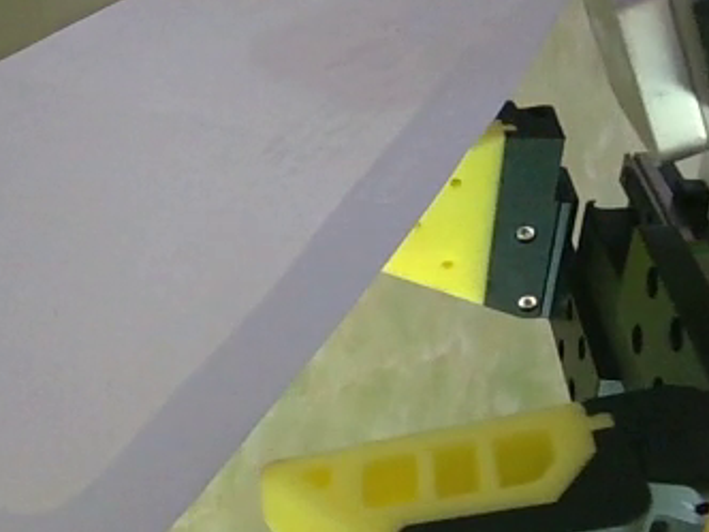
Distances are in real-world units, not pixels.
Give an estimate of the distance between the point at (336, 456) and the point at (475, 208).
0.103 m.

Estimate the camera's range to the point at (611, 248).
0.222 m.

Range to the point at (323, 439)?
0.300 m.

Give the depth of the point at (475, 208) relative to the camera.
0.240 m.

